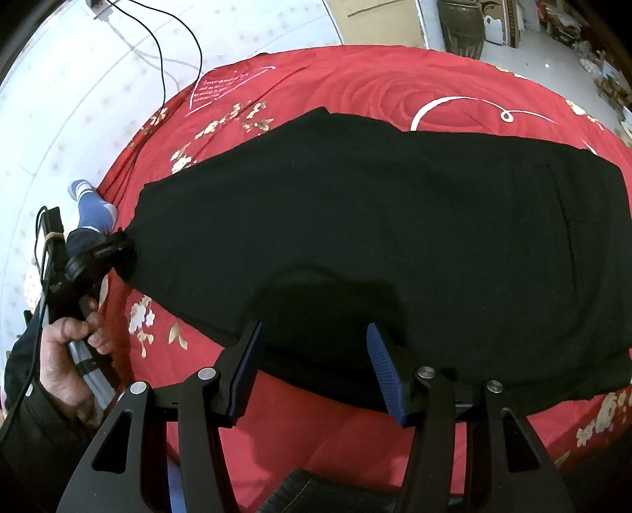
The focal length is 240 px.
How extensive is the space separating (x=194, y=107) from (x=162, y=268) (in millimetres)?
406

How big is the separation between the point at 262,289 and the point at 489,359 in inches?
6.04

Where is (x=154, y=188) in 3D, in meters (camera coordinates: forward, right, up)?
(0.317, -0.259, 0.124)

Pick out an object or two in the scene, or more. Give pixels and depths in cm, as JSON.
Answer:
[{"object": "black pants", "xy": [356, 237], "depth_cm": 15.5}]

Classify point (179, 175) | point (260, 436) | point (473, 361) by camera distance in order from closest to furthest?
point (473, 361), point (260, 436), point (179, 175)

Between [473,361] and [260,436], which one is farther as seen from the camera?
[260,436]

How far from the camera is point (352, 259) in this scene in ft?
0.494

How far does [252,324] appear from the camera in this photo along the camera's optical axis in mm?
110

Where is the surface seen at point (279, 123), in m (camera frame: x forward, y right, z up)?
(0.255, -0.042, 0.171)

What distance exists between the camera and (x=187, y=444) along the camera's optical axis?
0.142ft

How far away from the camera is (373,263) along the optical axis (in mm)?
144

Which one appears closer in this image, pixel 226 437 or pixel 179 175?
pixel 226 437

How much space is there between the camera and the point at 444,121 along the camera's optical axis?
170mm

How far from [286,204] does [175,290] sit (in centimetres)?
14.0

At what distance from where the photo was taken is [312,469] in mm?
118

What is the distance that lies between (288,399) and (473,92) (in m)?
0.339

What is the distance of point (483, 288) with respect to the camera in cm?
11.2

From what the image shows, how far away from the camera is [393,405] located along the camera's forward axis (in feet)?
0.231
